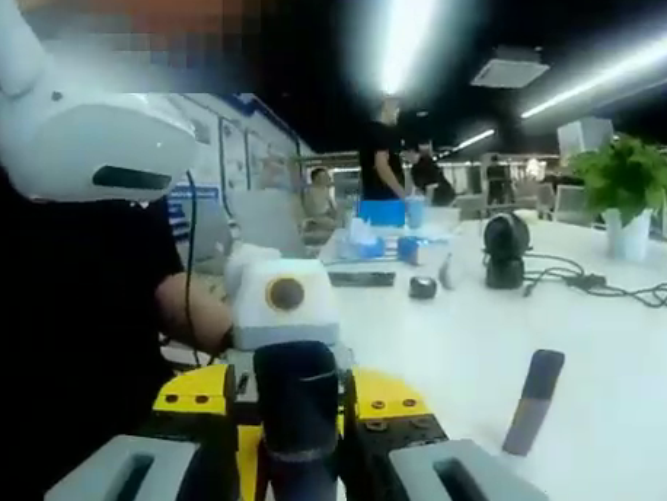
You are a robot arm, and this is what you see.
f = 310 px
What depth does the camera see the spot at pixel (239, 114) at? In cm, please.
Roughly 304.0 centimeters.
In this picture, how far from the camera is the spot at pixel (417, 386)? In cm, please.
Estimated at 27.1 centimeters.
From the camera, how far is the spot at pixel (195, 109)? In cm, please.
It's about 218.8 centimeters away.
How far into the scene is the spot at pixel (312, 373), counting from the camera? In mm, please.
Looks like 88 millimeters.
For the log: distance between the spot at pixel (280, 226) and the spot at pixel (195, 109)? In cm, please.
About 152.8 centimeters apart.
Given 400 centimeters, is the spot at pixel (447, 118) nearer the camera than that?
No
